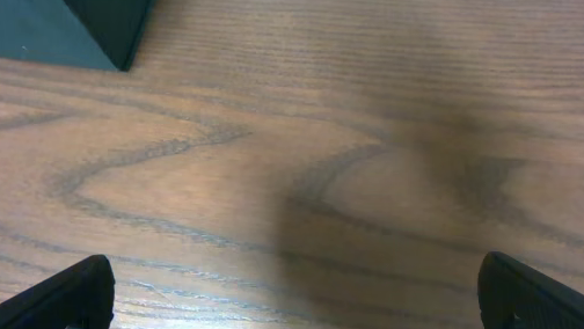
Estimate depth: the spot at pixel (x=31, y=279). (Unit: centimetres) 19.7 centimetres
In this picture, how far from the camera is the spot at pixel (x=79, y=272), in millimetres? 86 millimetres
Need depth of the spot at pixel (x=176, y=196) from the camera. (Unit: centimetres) 20.9 centimetres
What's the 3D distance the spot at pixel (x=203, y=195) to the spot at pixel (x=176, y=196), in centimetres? 1.5 centimetres
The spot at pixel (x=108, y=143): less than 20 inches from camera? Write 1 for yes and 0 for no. 1
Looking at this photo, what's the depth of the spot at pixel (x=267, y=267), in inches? 7.7 inches
